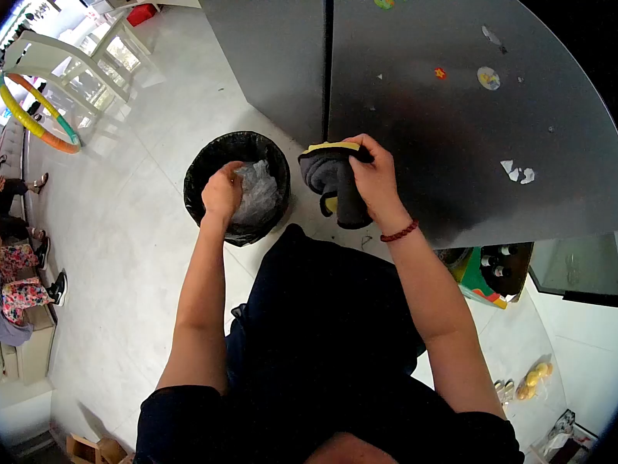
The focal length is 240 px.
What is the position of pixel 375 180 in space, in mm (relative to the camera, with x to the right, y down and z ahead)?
(88, -67, 301)

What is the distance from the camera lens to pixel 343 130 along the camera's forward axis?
1.882 feet

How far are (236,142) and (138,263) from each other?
28.02 inches

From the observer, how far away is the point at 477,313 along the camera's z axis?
790mm

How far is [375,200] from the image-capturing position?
30.5cm

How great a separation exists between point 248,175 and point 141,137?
2.647ft

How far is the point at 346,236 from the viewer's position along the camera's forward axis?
0.80m

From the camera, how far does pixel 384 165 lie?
0.984 feet

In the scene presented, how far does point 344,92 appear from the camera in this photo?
52.3 cm

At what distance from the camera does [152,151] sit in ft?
2.84

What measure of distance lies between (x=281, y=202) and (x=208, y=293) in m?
0.27

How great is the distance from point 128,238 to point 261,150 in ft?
2.52

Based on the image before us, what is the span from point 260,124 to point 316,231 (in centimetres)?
45.6

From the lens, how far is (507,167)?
198mm

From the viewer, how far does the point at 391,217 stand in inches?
12.01

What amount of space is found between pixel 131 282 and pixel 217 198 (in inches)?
31.55

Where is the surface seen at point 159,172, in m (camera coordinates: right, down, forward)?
(-0.630, -0.252, 0.842)

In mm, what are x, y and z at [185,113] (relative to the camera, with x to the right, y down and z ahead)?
(-566, -551, 892)
